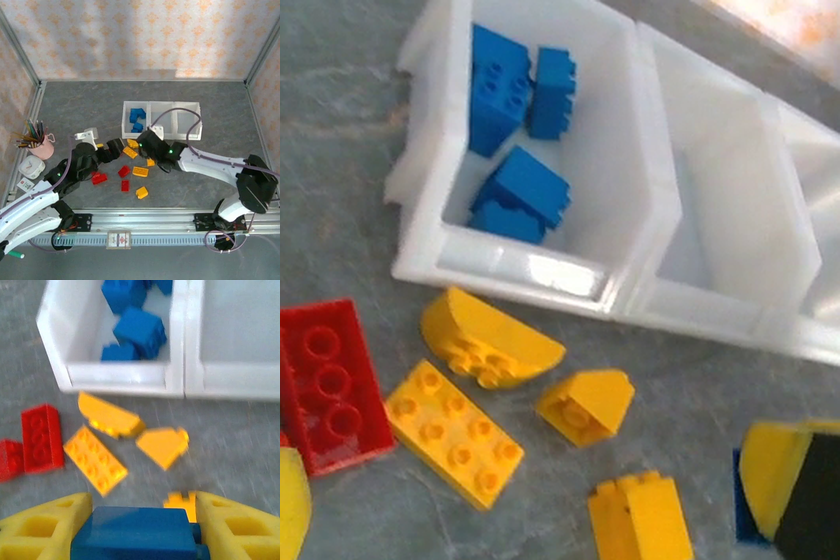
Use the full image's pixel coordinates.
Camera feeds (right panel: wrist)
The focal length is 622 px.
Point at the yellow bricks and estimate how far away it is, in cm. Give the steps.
Location: (640, 527)
Edges: (595, 535), (685, 517)
Apparent span = √((685 − 595)² + (535 − 517)²) = 92 px
Real span ≈ 4.4 cm
Depth = focal length × real span ÷ apparent span = 622 × 4.4 ÷ 92 = 29.7 cm
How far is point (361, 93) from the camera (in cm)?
33.2
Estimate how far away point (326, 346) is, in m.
0.246
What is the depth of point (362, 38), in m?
0.350
